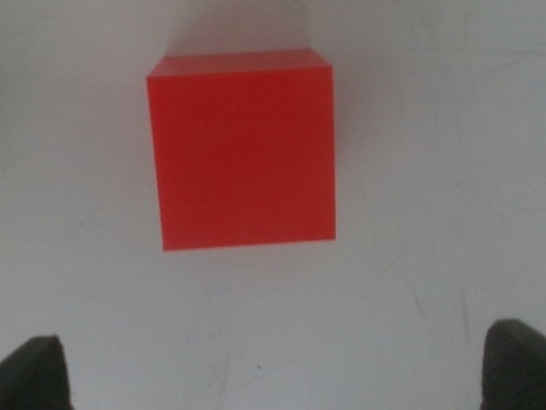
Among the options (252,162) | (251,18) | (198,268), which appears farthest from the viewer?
(198,268)

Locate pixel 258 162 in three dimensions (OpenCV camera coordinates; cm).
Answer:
(-0.4, -1.1, 18.0)

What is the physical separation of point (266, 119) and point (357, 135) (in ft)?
0.205

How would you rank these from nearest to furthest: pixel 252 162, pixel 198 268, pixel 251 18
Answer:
pixel 252 162 → pixel 251 18 → pixel 198 268

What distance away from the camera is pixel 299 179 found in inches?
7.13

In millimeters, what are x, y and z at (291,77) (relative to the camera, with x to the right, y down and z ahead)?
(5, -33, 174)

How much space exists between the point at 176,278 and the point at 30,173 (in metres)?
0.061

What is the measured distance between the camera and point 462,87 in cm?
22.9

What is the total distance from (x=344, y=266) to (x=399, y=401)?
6.0 centimetres

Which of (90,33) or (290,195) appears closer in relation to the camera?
(290,195)

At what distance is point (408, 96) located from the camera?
229mm

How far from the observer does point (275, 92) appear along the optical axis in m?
0.174

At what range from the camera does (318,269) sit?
24.4 centimetres

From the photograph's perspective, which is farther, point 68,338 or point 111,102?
point 68,338

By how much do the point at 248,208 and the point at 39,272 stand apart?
0.308 feet

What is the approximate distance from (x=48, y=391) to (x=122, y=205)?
0.131m

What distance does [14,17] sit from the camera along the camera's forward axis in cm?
21.5

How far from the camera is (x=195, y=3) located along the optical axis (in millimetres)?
216

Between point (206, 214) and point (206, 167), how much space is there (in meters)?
0.014

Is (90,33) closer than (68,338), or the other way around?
(90,33)

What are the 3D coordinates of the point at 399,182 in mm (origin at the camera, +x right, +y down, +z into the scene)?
(44, -8, 237)

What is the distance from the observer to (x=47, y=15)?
0.216 m

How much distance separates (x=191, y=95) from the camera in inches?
6.82
